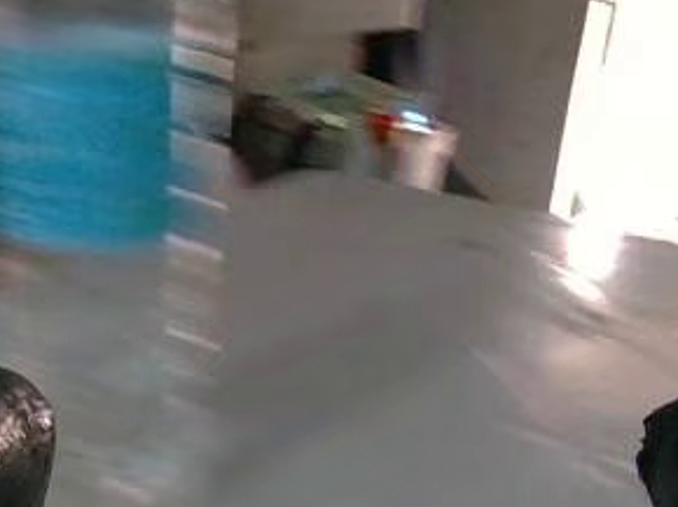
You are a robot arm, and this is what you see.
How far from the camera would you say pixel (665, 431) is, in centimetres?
10.1 cm
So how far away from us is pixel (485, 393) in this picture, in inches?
16.3 in
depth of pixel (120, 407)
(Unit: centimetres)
26.6 cm
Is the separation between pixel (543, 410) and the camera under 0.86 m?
yes
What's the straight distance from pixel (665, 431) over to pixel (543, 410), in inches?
12.1 in
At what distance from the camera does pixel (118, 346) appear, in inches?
10.2 in
